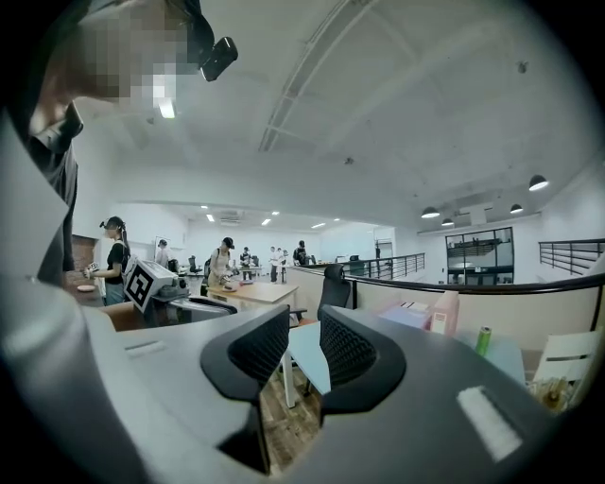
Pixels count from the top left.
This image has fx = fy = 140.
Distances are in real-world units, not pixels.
### how far apart point (189,140) and point (275,145)
Around 1.75 m.

### I'd like to know which is nearer the camera: point (407,169) or point (300,341).
Point (300,341).

### which of point (275,145) and point (363,216) does the camera see from farther away
Point (363,216).

### Distance of point (189,140) from the lens?
Around 1.96 m.

